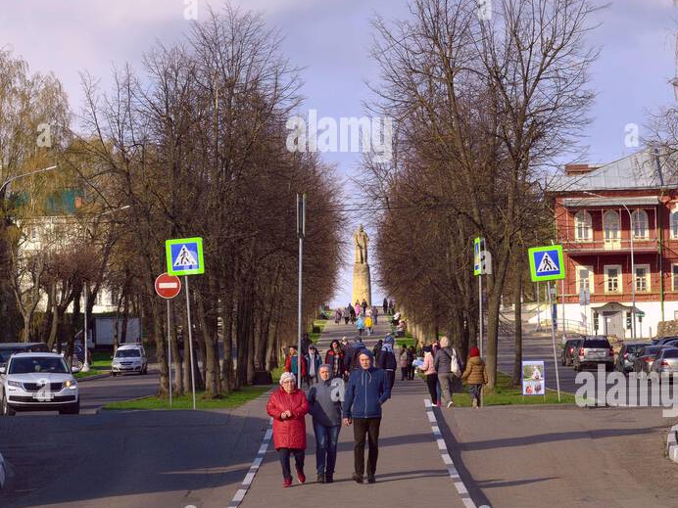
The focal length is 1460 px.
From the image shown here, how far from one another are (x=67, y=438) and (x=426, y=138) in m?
18.3

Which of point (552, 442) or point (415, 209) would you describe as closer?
point (552, 442)

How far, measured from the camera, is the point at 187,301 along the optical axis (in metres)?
34.5

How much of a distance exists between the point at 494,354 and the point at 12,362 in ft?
44.8

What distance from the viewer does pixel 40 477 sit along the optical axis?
24308 mm

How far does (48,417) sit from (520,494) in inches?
677

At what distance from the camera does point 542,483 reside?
2188 cm

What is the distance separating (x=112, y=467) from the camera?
82.5 ft

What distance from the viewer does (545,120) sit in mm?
42297

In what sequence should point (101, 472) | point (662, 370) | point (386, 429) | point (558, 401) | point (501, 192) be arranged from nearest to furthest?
point (101, 472) < point (386, 429) < point (558, 401) < point (501, 192) < point (662, 370)

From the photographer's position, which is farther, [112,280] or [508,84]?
[112,280]

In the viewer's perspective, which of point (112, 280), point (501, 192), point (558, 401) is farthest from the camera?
point (112, 280)

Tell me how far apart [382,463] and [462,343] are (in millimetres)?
31618

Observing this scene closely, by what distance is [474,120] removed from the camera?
46.1 meters

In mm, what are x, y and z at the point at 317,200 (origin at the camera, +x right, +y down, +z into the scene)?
(-881, -2256, 60901)

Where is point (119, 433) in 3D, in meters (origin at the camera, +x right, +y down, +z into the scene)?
(-4.54, 3.70, 30.32)

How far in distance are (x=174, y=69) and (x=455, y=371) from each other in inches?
522

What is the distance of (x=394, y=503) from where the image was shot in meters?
19.5

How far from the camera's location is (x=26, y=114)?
72.2 m

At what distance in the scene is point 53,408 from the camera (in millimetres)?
38814

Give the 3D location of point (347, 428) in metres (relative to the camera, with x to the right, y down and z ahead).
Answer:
(0.19, 3.89, 32.80)

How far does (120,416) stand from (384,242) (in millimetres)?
31896

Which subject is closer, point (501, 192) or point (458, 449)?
point (458, 449)
